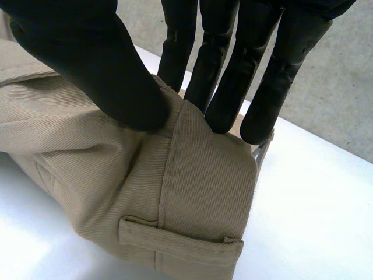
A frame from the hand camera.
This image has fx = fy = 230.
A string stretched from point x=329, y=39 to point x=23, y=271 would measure 63.9 cm.
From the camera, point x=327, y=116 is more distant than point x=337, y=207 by 27.1 cm.
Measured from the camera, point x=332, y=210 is 27.2 cm away.
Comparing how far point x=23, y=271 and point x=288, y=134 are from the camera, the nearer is point x=23, y=271.
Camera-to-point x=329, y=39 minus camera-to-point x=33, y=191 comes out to 34.9 cm.
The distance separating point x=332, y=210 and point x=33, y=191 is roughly 30.9 cm.
